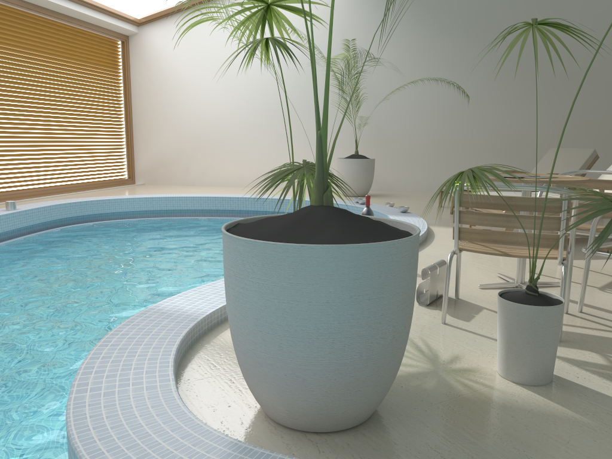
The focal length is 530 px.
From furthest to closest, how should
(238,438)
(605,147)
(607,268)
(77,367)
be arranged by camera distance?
1. (605,147)
2. (607,268)
3. (77,367)
4. (238,438)

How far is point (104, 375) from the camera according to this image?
1936 mm

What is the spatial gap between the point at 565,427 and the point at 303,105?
8913mm

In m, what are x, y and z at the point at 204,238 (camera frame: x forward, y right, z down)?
(6.52, -1.25, 0.11)

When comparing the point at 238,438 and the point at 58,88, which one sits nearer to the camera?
the point at 238,438

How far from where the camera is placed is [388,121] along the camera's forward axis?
384 inches

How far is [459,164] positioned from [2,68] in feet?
25.1

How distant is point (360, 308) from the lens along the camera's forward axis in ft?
4.99

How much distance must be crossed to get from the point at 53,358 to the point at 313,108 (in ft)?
26.0

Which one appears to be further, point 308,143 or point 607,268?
point 308,143

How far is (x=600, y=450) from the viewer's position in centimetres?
162

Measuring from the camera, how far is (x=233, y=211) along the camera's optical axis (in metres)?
8.29

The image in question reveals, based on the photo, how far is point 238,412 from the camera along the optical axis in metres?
1.83

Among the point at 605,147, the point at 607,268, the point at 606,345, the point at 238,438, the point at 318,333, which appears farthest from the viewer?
the point at 605,147

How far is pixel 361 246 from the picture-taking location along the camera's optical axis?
4.87 feet

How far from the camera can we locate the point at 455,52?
30.5 feet

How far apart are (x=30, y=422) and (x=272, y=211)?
19.5 feet

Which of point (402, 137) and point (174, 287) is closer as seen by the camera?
point (174, 287)

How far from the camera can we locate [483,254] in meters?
4.44

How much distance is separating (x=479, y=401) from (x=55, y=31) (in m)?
9.63

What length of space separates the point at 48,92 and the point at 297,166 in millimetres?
8242

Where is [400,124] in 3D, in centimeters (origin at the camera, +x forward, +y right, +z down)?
(971, 174, -192)

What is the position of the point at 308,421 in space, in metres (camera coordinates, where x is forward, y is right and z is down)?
(1.66, 0.01, 0.60)
